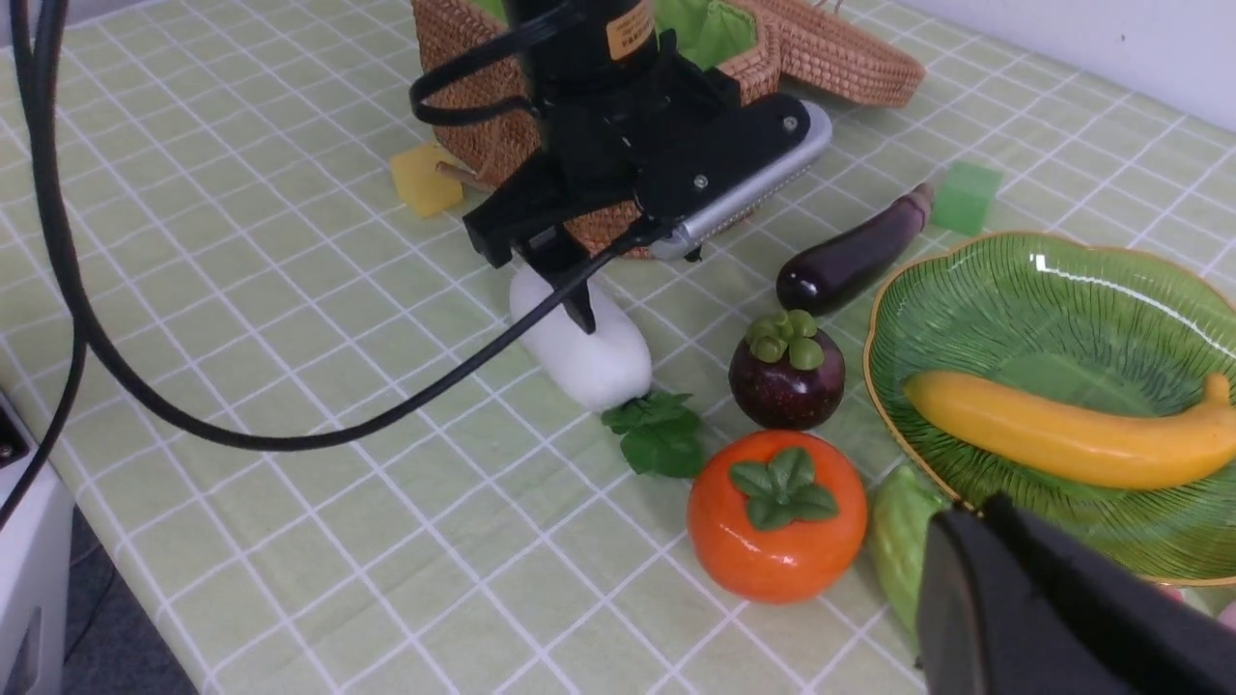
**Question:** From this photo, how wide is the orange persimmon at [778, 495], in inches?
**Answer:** 3

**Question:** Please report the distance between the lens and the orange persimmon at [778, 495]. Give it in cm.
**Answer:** 40

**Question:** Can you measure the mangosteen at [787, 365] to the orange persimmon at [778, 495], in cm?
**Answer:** 9

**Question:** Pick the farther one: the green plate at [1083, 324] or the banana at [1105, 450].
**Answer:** green plate

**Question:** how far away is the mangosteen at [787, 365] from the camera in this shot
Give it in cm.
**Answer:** 46

